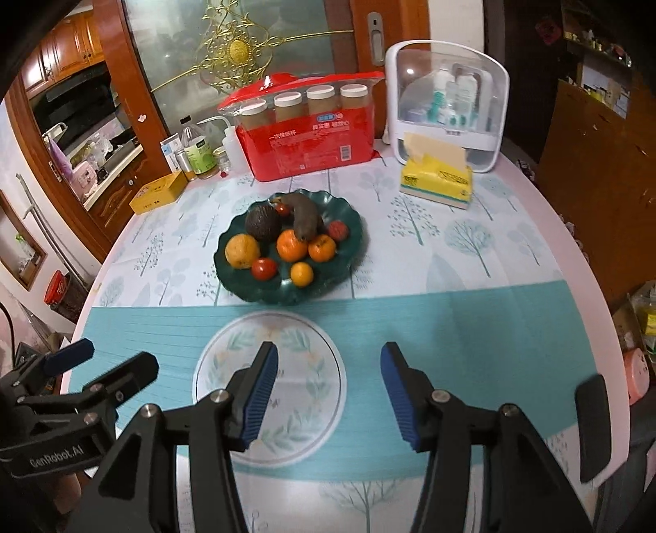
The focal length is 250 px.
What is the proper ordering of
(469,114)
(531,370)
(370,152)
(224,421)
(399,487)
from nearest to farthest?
(224,421)
(399,487)
(531,370)
(469,114)
(370,152)

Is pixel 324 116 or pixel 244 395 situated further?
pixel 324 116

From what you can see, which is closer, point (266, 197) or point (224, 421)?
point (224, 421)

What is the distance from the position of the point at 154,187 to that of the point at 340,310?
66.6 cm

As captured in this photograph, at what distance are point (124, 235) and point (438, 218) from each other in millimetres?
796

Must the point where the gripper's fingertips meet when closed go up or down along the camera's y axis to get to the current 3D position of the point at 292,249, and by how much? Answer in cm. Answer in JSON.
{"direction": "up", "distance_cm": 8.2}

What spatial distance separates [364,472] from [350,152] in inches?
22.41

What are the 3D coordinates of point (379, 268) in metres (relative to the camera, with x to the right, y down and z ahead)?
(0.072, -0.019, 0.355)

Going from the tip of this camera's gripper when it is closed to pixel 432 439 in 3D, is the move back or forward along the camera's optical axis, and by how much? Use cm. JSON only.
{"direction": "back", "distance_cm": 6.7}

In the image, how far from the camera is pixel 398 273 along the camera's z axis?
0.346m

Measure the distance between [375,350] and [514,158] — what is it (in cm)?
264.6

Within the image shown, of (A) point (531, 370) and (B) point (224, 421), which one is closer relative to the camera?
(B) point (224, 421)

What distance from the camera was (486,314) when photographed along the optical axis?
28.9 centimetres

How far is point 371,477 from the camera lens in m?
0.203

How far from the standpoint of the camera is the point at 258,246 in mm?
365

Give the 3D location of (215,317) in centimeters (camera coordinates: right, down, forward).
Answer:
(-16.9, 5.3, 34.2)

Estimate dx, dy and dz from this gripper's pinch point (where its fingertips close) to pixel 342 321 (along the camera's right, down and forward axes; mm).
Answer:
(16, 14, 186)

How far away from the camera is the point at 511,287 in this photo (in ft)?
0.996

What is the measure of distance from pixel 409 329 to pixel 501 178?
1.535 feet

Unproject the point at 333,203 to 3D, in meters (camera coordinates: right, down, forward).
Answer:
(0.007, -0.137, 0.423)

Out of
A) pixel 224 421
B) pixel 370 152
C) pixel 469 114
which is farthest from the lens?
pixel 370 152

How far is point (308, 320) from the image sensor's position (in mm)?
322

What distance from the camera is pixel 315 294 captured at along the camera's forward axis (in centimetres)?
34.4

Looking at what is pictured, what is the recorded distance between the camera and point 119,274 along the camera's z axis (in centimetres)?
44.2

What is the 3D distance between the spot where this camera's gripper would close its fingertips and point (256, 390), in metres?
0.052

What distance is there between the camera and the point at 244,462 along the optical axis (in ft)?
0.730
